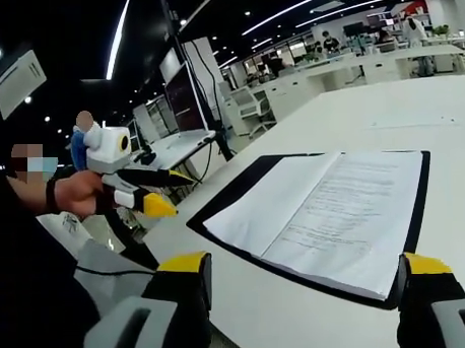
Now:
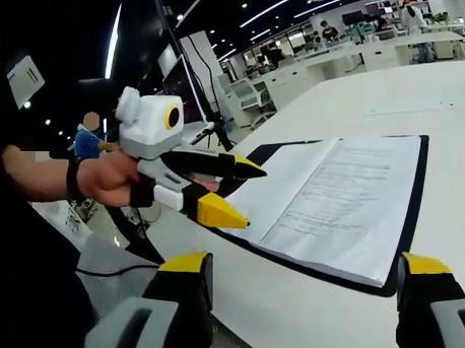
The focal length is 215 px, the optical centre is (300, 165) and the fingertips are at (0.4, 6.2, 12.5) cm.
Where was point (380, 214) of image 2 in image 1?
[383, 230]
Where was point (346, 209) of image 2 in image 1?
[350, 224]
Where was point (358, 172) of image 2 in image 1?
[362, 187]
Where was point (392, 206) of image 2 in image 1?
[395, 222]
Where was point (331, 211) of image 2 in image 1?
[334, 225]
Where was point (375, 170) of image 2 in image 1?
[378, 186]
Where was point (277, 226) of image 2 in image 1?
[280, 240]
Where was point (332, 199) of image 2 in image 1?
[335, 213]
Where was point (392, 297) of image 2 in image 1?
[394, 309]
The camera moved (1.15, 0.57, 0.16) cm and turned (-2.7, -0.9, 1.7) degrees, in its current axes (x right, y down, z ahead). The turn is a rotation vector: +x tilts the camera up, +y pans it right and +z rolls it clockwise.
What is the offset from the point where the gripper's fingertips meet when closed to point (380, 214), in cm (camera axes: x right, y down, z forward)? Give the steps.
Match in image 1: (383, 230)
Lens distortion: too large to triangulate
Estimated depth ≈ 25.9 cm
Right of the camera ≈ 10.2 cm
Down from the camera ≈ 6.4 cm
Offset = (right, down, depth) - fingertips = (10.2, 6.4, 25.9) - (0.4, 6.2, 12.5) = (9.8, 0.2, 13.4) cm
If I closed now, would that point be between the fingertips? no
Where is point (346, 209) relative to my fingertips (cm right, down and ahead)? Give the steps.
Match in image 1: (350, 224)
Lens distortion: small
Without the rotation = (350, 224) rotated by (2.7, 0.9, -1.7) degrees = (355, 212)
Shift in x = 355 - 346 = 9 px, too small to triangulate
Estimated depth ≈ 29.3 cm
Right of the camera ≈ 6.4 cm
Down from the camera ≈ 6.2 cm
Offset = (right, down, depth) - fingertips = (6.4, 6.2, 29.3) - (0.4, 6.2, 12.5) = (6.0, 0.0, 16.8) cm
If I closed now, would that point be between the fingertips? no
